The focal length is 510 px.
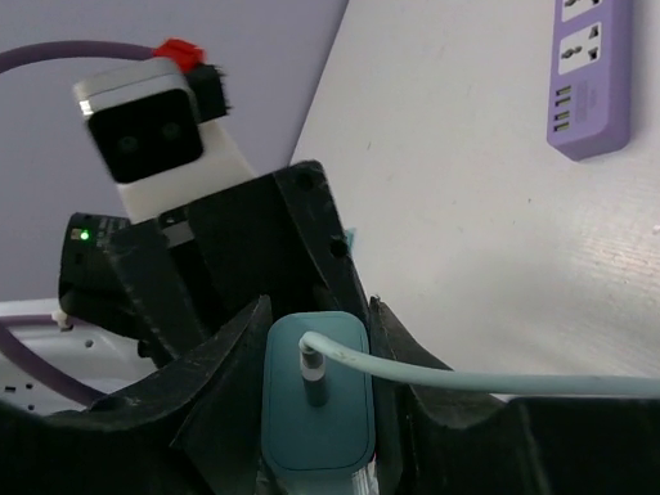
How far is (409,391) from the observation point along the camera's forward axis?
8.1 cm

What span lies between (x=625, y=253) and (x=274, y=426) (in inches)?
12.39

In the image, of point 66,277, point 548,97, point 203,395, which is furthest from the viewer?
point 548,97

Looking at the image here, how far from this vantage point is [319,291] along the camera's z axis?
0.664ft

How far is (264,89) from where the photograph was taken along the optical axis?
817mm

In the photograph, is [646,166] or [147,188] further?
[646,166]

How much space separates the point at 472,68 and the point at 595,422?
0.553m

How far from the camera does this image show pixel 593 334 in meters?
0.349

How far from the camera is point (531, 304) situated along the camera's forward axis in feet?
1.300

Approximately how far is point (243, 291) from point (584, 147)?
0.967ft

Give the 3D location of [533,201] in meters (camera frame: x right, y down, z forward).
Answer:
(0.171, -0.039, 0.421)

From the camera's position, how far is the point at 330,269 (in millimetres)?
199

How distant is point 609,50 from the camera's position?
14.34 inches

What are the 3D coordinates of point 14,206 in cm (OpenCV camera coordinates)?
(-42.9, -5.6, 68.9)

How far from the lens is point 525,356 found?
389 mm

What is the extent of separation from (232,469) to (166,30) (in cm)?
75.7

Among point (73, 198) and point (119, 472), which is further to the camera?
point (73, 198)

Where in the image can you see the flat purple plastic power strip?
[589, 58]
